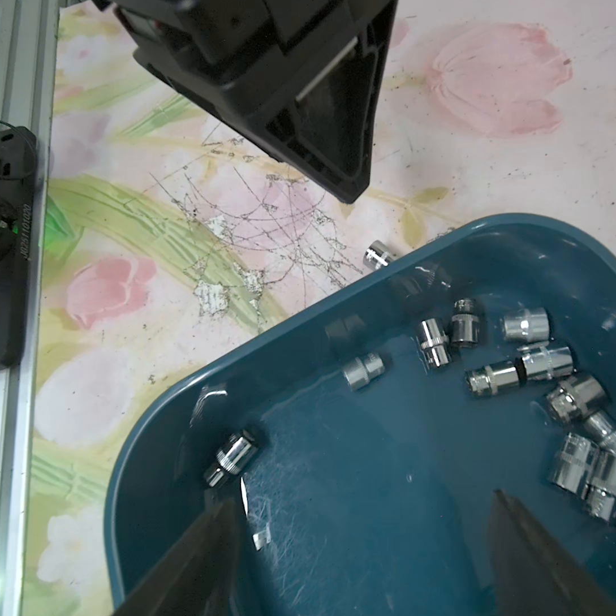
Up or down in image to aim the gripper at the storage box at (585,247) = Up.
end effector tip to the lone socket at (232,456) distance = 13.6 cm.
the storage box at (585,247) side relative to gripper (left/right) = Right.
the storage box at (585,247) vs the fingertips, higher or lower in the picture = Higher.
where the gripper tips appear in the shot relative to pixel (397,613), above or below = Above.
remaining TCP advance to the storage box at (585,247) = 10.5 cm.
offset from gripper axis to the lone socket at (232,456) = Left: 7.0 cm, down: 7.5 cm.
